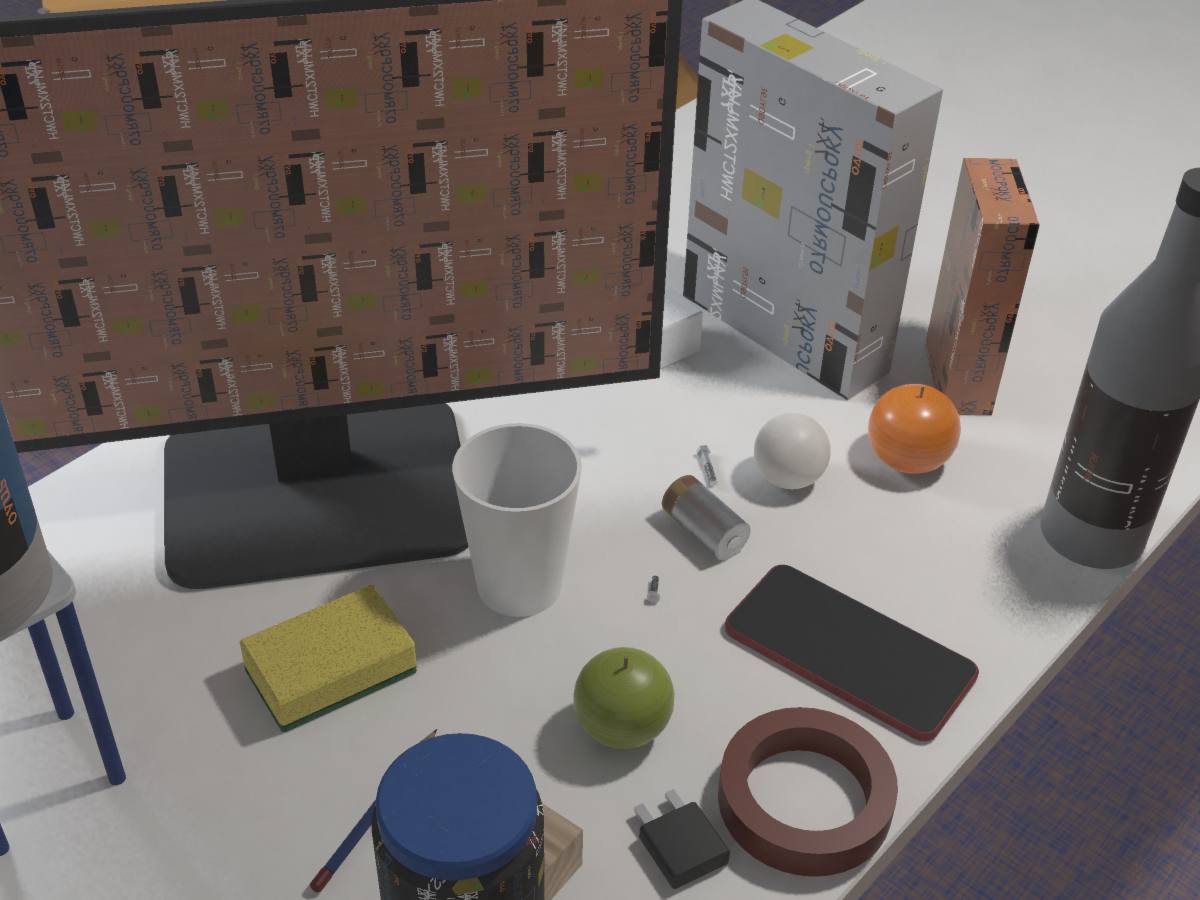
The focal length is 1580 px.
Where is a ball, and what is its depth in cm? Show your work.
Location: (792, 450)
Endpoints: (754, 451), (830, 451)
Apparent size = 830 − 754 = 76 px
Actual size ≈ 5.5 cm
Depth = focal length × actual size / apparent size = 1580 × 5.5 / 76 = 114.3 cm
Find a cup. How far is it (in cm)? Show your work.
Location: (518, 537)
Endpoints: (493, 609), (524, 423)
Apparent size = √((524 − 493)² + (609 − 423)²) = 189 px
Actual size ≈ 12.9 cm
Depth = focal length × actual size / apparent size = 1580 × 12.9 / 189 = 107.8 cm
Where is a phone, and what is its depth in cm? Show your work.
Location: (853, 651)
Endpoints: (749, 592), (956, 707)
Apparent size = √((956 − 749)² + (707 − 592)²) = 237 px
Actual size ≈ 15.9 cm
Depth = focal length × actual size / apparent size = 1580 × 15.9 / 237 = 106.0 cm
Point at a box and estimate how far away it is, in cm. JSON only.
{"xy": [981, 282], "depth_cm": 115.9}
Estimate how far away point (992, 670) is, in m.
1.055
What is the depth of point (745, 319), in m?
1.305
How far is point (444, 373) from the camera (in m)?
1.111
